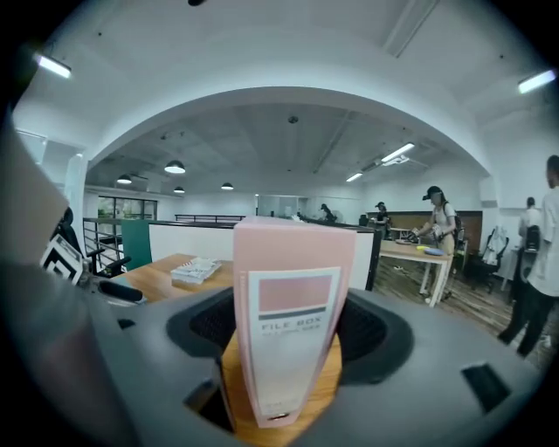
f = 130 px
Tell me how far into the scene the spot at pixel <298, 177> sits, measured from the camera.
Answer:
595 centimetres.
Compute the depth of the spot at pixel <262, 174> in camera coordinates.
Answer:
595 centimetres.
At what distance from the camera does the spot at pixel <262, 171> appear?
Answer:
594 centimetres.
